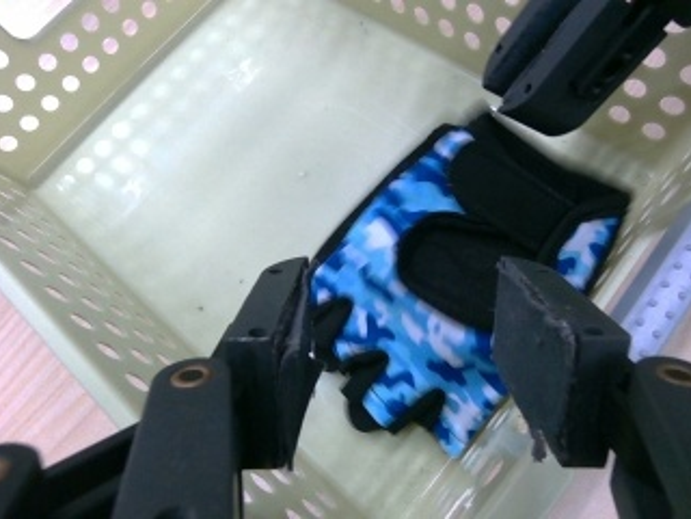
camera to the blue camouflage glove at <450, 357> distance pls 17.0 cm
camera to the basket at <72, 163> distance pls 26.4 cm
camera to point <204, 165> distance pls 24.8 cm
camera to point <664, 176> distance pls 17.7 cm
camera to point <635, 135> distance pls 19.2 cm
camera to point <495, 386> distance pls 16.4 cm
